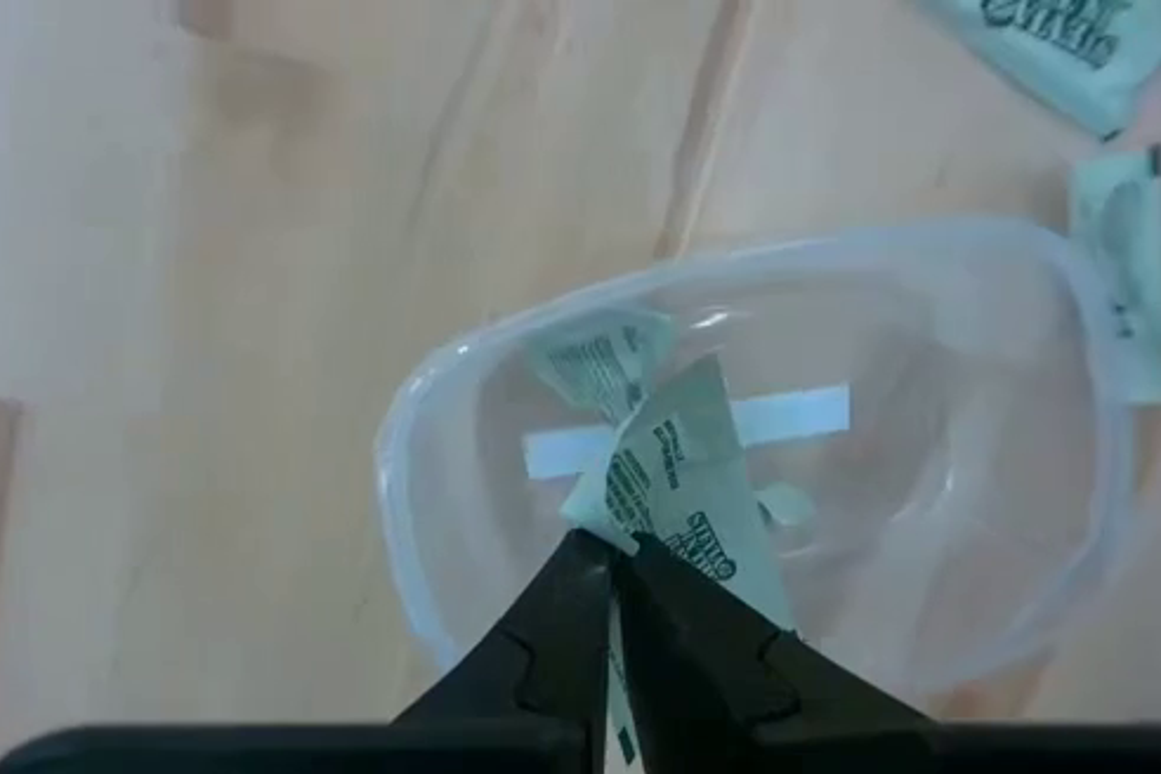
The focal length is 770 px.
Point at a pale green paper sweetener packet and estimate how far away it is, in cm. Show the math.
Pixel: (1117, 204)
Edge pixels: (1113, 153), (1135, 402)
Span in the image = √((1135 - 1113)² + (402 - 153)²) = 250 px
Actual span ≈ 6.0 cm
Distance from the camera = focal length · actual span / span in the image = 770 · 6.0 / 250 = 18.5 cm
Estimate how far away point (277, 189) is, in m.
0.176
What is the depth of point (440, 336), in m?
0.185
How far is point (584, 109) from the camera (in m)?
0.173
